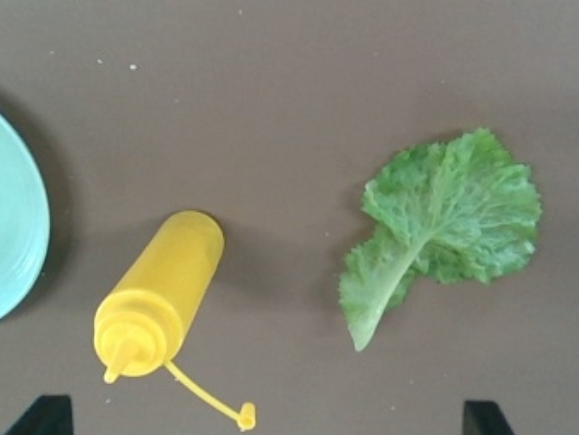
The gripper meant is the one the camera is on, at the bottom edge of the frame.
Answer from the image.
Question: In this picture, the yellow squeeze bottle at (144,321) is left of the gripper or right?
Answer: left

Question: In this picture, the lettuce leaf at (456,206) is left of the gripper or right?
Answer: right

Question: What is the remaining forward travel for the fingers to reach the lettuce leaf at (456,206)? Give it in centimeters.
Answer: about 29.0 centimeters

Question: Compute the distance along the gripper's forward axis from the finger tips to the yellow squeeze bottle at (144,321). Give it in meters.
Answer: about 0.166 meters

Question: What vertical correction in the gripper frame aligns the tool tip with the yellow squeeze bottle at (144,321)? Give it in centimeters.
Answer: down 3.3 centimeters

